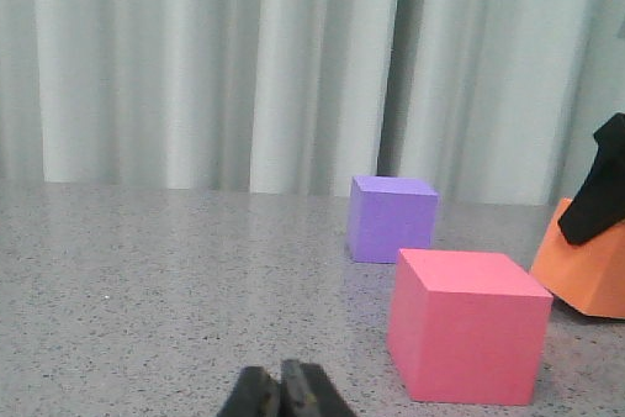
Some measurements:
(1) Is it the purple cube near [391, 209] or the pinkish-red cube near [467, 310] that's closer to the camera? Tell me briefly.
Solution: Pretty sure it's the pinkish-red cube.
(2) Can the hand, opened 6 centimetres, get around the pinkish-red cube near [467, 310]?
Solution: No
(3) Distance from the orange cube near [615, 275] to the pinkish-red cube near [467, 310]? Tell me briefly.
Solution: ~17 centimetres
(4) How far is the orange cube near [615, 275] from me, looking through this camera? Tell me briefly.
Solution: That's 39 centimetres.
